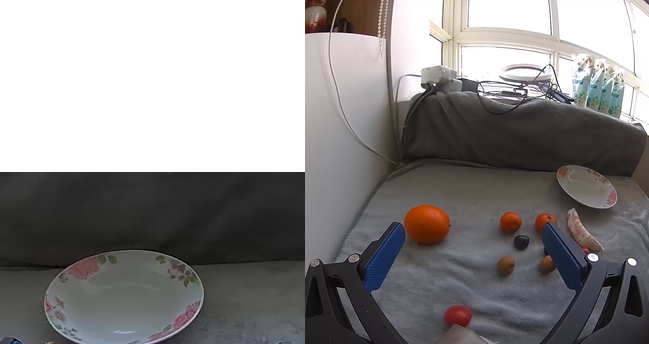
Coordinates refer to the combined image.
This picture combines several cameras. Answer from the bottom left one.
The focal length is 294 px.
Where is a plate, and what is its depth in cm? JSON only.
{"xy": [67, 320], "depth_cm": 30.0}
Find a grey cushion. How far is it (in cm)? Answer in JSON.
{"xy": [114, 192], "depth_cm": 37.0}
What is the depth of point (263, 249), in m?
0.406
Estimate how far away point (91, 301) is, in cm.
34.6
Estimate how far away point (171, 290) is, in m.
0.349
